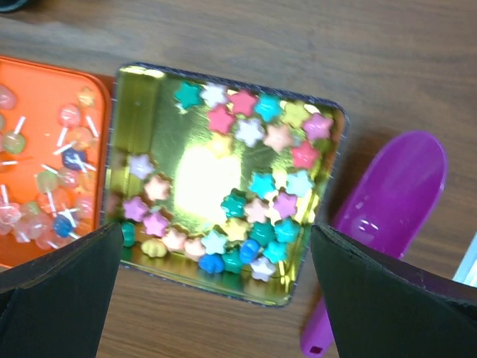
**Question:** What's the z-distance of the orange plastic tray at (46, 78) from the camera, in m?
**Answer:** Maybe 0.300 meters.

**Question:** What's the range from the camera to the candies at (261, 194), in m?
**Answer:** About 0.284 meters.

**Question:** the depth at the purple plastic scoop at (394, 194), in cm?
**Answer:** 25.4 centimeters from the camera.

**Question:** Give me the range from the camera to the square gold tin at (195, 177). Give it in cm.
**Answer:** Depth: 30.0 centimeters.

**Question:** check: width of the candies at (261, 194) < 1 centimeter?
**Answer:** No

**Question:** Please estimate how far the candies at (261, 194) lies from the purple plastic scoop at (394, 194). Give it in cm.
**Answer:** About 10.5 centimeters, straight-line.

